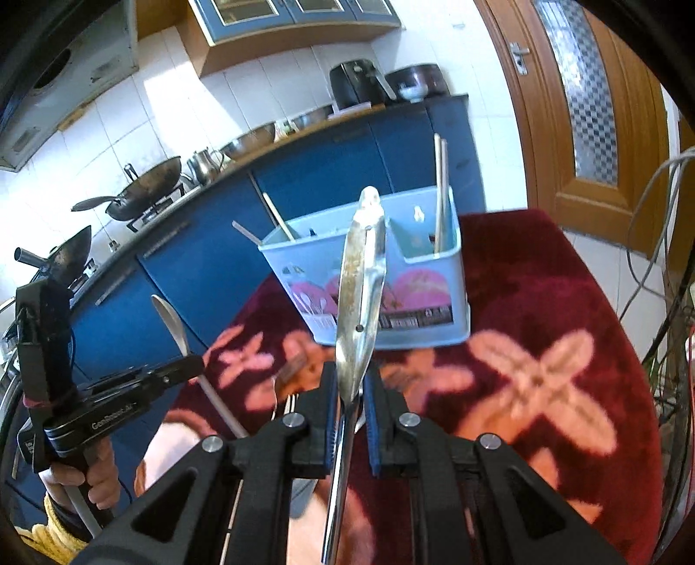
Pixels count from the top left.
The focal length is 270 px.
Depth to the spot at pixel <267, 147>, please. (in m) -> about 0.628m
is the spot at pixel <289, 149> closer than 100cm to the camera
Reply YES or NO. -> YES
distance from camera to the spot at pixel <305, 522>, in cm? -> about 15.6cm
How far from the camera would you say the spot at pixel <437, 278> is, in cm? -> about 20.6cm
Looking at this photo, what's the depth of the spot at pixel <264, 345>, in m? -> about 0.355m
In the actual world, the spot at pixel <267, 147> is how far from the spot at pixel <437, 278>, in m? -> about 0.656m
